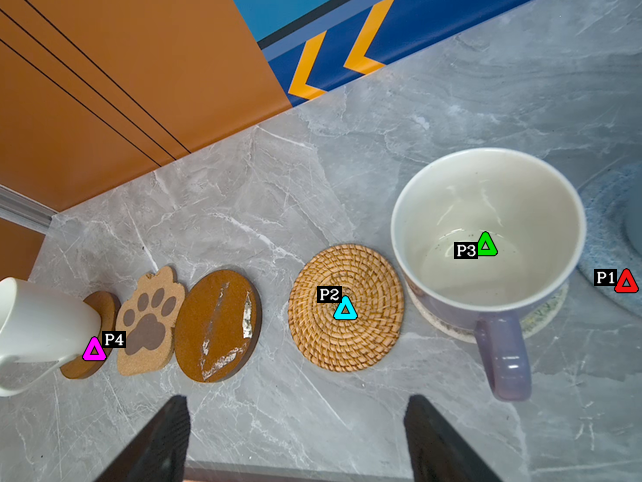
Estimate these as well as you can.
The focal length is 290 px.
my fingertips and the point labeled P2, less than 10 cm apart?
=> nope
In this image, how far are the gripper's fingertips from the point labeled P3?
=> about 19.8 cm
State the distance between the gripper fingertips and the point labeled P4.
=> about 39.8 cm
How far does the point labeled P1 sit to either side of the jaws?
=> right by 20.5 cm
